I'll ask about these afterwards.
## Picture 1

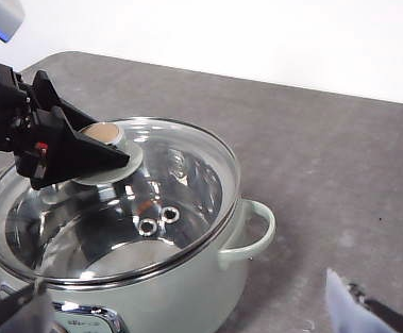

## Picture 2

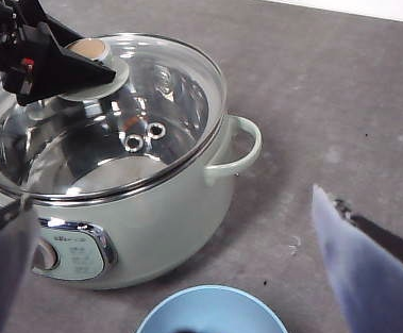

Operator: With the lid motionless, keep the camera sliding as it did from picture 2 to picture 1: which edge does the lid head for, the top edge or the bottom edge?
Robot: the bottom edge
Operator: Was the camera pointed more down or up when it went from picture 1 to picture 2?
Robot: down
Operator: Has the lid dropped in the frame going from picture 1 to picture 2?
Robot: no
